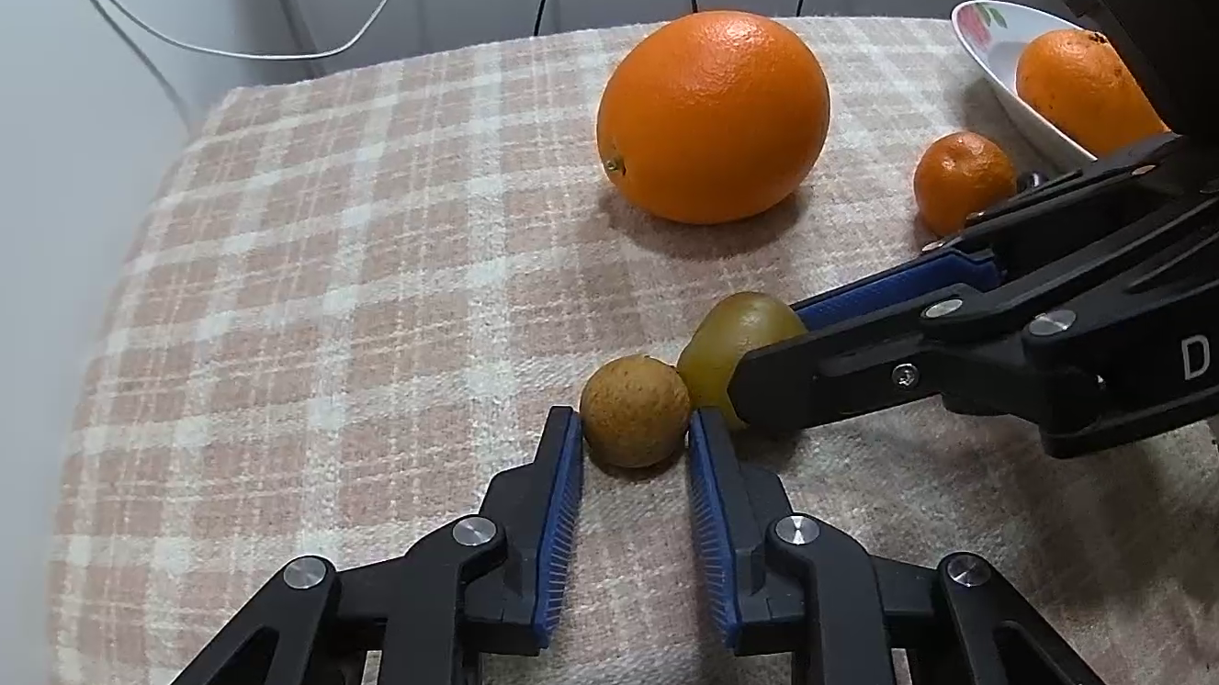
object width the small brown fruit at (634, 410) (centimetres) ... 2.4
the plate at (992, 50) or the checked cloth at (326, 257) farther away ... plate
